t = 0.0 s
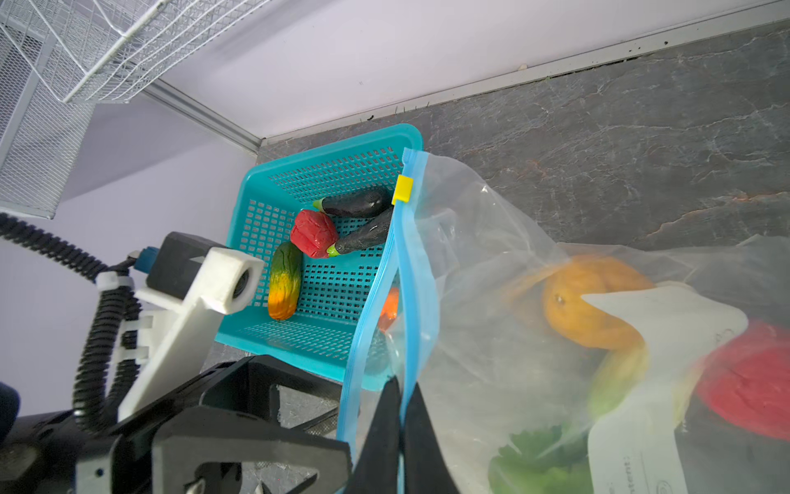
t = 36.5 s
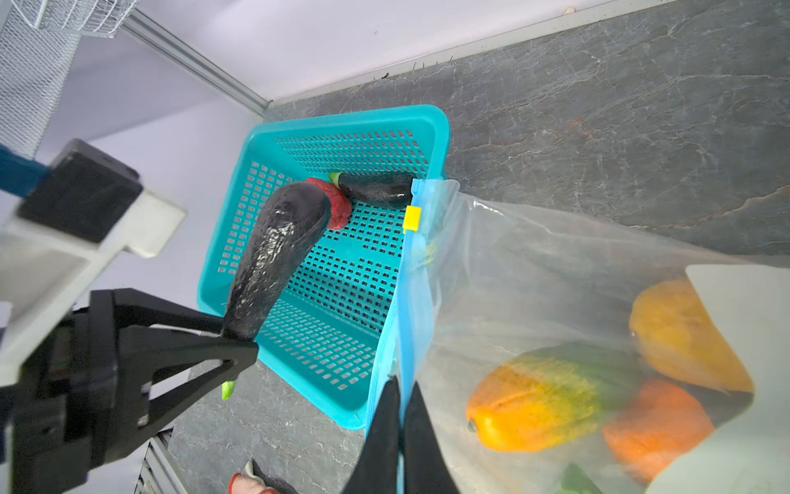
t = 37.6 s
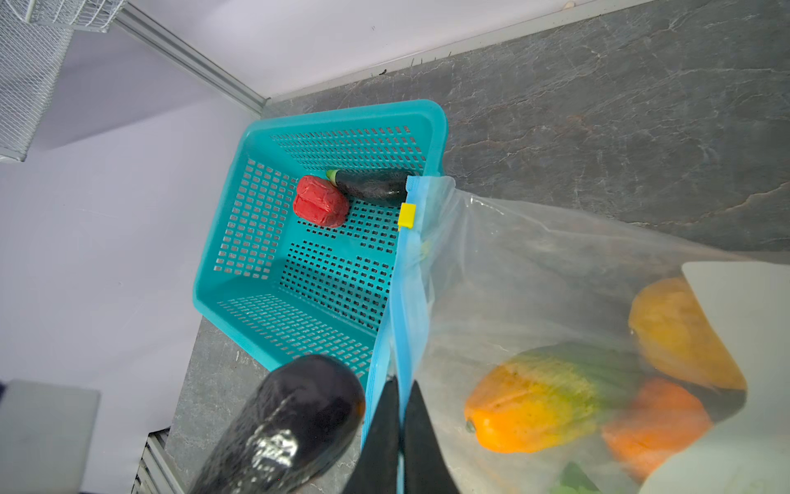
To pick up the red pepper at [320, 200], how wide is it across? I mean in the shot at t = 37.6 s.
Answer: ~3.1 inches
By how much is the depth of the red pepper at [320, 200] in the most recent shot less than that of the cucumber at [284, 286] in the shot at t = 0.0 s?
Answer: 3.0 inches
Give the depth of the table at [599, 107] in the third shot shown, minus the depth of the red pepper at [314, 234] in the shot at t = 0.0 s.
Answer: -6.7 inches
